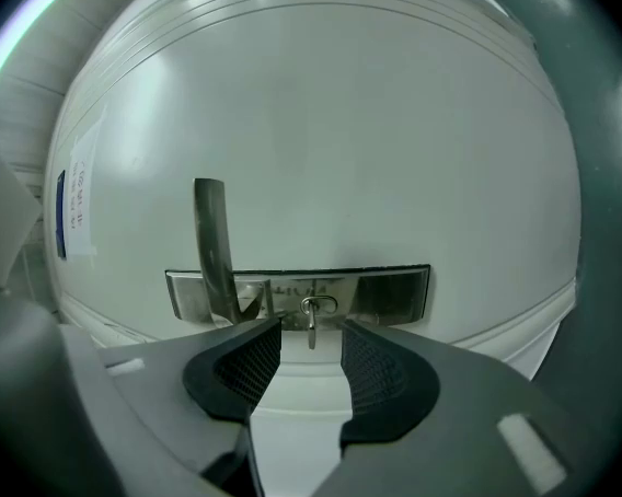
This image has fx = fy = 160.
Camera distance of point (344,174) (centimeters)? 13.9 centimetres
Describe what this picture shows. A gripper with two dark textured fingertips is in front of a pale door fitted with a metal lever handle on a shiny plate, with a key in the lock and a paper label to the left.
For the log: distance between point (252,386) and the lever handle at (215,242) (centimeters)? 9.9 centimetres
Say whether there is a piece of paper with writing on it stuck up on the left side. Yes, a white piece of paper with writing on it is on the left side.
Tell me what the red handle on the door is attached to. The handle isn't red but silver metal, and it is attached to a shiny metal plate.
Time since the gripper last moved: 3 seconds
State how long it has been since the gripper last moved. It has been 3 seconds since the gripper last moved.
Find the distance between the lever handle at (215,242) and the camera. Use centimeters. 11.7 centimetres
